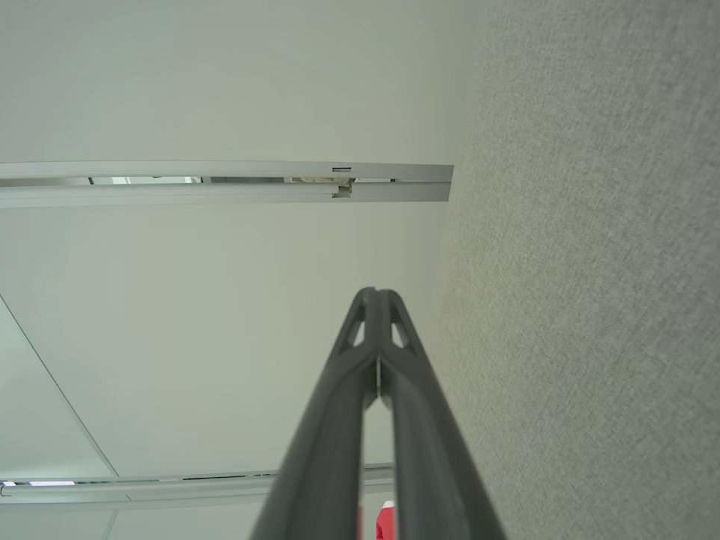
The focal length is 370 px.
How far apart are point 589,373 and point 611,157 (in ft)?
0.36

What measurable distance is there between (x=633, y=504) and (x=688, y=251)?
118 mm

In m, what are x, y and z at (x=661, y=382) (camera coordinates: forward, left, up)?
(0.149, -0.124, -0.047)

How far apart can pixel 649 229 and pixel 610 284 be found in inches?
1.29

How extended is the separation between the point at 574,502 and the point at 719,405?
0.380 feet

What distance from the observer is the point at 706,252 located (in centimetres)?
12.9

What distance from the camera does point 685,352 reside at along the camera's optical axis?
0.454ft

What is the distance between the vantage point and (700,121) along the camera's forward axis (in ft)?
0.42

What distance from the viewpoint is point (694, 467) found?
0.443 feet

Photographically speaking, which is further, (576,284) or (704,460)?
(576,284)

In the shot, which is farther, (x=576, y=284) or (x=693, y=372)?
(x=576, y=284)

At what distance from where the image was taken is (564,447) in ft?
0.70

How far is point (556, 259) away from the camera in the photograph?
0.22 metres

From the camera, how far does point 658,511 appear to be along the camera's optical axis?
151 mm

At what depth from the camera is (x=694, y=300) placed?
5.26 inches

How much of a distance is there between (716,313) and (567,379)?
96mm

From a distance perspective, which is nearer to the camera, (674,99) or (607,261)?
(674,99)

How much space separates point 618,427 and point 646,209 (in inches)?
4.01

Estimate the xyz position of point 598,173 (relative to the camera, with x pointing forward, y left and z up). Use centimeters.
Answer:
(18.1, -11.9, 4.8)

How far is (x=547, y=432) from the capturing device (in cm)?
22.8

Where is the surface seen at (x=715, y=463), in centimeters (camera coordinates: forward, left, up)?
(12.7, -12.8, -7.0)
